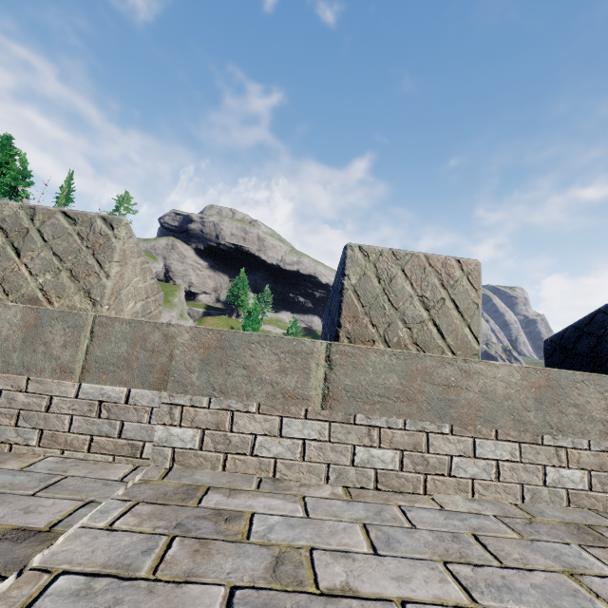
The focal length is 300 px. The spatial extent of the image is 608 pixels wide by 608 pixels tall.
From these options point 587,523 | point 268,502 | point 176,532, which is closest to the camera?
point 176,532

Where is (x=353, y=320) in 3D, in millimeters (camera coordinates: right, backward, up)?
(454, -2770, -151)

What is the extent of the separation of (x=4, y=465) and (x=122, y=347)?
0.95 metres

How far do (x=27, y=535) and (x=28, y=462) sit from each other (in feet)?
2.96

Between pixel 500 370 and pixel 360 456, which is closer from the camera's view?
pixel 360 456

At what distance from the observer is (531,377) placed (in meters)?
2.49

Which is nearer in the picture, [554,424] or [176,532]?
[176,532]

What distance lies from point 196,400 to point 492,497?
2.38 m

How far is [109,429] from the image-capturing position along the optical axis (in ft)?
7.38

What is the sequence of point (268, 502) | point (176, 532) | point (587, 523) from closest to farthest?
point (176, 532) < point (268, 502) < point (587, 523)

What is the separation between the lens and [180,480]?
6.77ft

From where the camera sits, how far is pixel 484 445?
7.82 ft

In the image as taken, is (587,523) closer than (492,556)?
No

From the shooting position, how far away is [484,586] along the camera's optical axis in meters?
1.33

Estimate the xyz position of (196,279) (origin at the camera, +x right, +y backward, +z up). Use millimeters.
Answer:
(-27023, -76188, 6071)

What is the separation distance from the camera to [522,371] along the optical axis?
2.50m

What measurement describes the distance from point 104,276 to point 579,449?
430 cm

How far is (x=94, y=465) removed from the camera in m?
2.12

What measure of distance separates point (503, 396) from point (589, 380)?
773 millimetres

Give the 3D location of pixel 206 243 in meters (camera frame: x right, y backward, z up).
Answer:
(-24.24, -75.69, 15.02)

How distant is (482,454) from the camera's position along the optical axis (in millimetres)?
2371

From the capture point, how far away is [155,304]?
3.76 m

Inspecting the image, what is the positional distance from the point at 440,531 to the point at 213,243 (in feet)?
258
